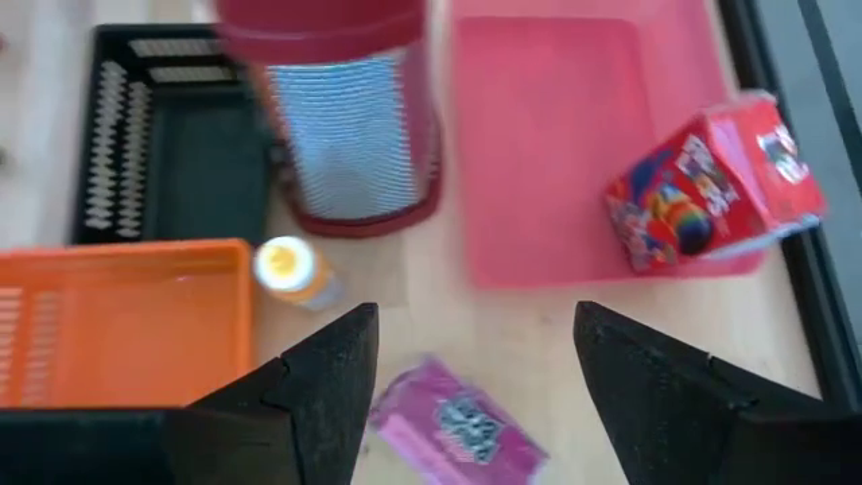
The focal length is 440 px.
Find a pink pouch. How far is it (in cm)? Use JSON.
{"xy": [449, 425], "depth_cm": 18.9}
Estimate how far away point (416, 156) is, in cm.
23.9
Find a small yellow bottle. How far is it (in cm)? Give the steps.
Position in the image: (291, 270)
Edge pixels: (273, 297), (319, 252)
Size in the image = sqrt((319 - 273)**2 + (297 - 252)**2) = 64 px
Real size ~ 3.5 cm
Distance from the camera = focal length * real size / size in the image = 440 * 3.5 / 64 = 24.1 cm
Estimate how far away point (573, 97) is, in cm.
36.7
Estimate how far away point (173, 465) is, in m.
0.036
